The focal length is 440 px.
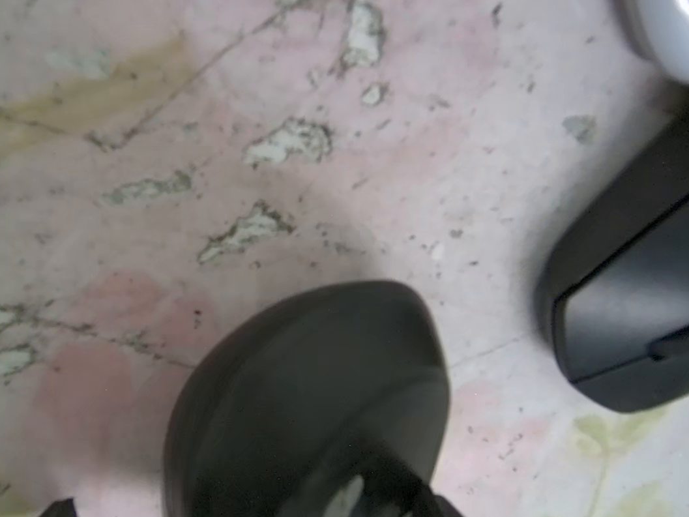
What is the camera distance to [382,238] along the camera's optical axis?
10.4 cm

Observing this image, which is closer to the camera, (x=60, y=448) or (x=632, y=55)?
(x=60, y=448)

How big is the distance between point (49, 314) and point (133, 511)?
0.053 metres

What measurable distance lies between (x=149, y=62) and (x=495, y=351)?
10.7 centimetres

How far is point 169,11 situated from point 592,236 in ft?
0.328

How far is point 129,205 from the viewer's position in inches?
3.10

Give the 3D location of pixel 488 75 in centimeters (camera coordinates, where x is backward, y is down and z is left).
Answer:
(-10.3, -3.6, -2.9)

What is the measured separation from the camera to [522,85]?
108mm

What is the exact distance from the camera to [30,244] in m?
0.073

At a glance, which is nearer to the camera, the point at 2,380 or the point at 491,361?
the point at 2,380

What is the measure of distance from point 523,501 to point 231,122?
0.467 ft

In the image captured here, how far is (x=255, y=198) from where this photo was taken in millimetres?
89

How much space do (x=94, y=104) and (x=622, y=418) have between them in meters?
0.172

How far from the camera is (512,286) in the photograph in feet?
0.406

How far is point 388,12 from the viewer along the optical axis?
90 mm

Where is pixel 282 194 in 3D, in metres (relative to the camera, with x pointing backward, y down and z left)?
(-0.091, -0.012, 0.013)

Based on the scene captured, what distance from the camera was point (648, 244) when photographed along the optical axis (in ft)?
0.350

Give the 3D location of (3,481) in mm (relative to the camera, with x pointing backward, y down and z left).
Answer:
(-82, 47, 76)

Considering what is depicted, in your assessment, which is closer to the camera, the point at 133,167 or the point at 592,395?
the point at 133,167

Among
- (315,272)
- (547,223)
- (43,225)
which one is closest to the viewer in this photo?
(43,225)

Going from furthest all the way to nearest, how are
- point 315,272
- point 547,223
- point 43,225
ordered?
point 547,223 → point 315,272 → point 43,225

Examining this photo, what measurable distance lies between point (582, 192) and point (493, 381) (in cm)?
5.0

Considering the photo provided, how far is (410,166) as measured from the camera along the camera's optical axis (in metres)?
0.102
